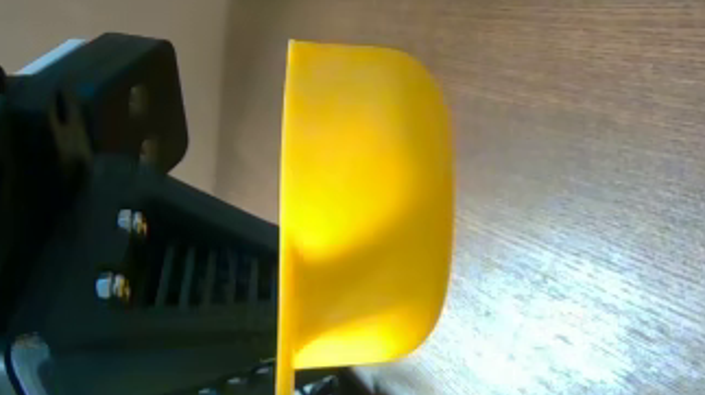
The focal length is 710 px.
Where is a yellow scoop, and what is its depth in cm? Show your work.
Location: (354, 214)
Edge pixels: (281, 270), (449, 274)
Size in the image = sqrt((449 - 281)^2 + (274 - 270)^2) = 168 px
Actual size: about 2.7 cm
Distance from the camera = focal length * actual size / size in the image = 710 * 2.7 / 168 = 11.4 cm
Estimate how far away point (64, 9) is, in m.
0.807
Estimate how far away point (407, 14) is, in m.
0.452
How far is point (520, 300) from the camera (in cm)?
34.4
